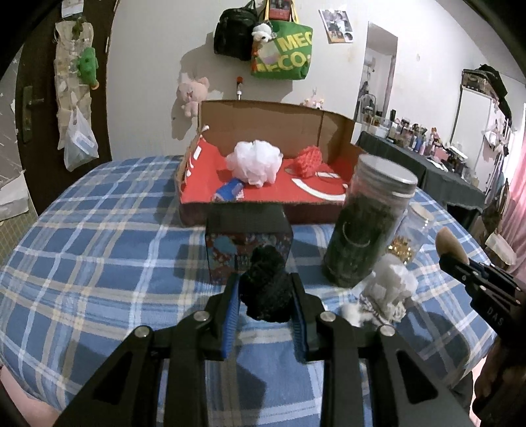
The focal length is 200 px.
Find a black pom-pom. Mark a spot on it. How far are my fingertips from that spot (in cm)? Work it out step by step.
Where the fingertips would meet: at (263, 280), depth ~ 13.1 cm
Black pom-pom: at (265, 286), depth ~ 10.4 cm
Ahead = object depth - fingertip depth = 10.4 - 13.1 = -2.7 cm
Right of the fingertips ~ 0.1 cm
Down from the fingertips ~ -0.4 cm
Distance = sqrt(ahead**2 + right**2 + down**2) = sqrt((-2.7)**2 + 0.1**2 + (-0.4)**2) = 2.7 cm
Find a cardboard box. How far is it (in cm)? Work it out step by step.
Location: (236, 227)
Opposite edges: (205, 244), (291, 244)
Apparent size = 291 - 205 = 86 px
True size ~ 6.8 cm
Distance = focal length * true size / apparent size = 200 * 6.8 / 86 = 15.8 cm
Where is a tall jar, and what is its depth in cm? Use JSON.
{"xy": [380, 190], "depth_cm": 13.2}
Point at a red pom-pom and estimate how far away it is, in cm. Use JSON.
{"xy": [307, 162], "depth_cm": 38.3}
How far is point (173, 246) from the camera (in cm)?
21.3
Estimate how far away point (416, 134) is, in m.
1.124
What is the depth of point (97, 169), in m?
0.382
